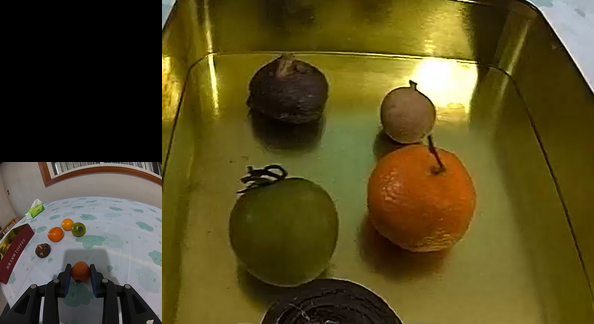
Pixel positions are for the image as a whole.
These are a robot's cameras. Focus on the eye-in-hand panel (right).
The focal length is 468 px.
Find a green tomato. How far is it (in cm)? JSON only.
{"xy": [283, 229], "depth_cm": 14.3}
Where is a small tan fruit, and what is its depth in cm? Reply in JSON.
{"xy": [408, 113], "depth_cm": 19.3}
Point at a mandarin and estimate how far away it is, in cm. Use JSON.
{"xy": [421, 199], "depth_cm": 15.3}
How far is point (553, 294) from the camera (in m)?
0.170
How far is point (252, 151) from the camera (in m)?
0.198
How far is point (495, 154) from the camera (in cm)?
20.8
